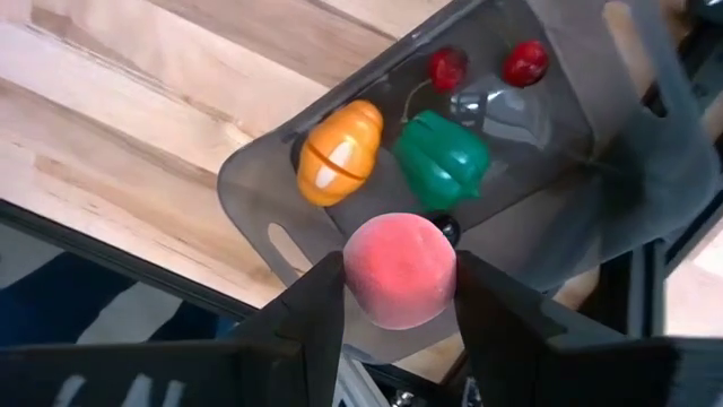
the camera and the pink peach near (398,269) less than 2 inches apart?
Nope
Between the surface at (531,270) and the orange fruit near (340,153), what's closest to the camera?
orange fruit near (340,153)
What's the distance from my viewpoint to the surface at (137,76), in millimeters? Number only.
240
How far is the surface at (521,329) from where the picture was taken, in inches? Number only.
2.6
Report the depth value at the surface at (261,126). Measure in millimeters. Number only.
246
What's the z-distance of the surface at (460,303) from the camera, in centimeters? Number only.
9.5
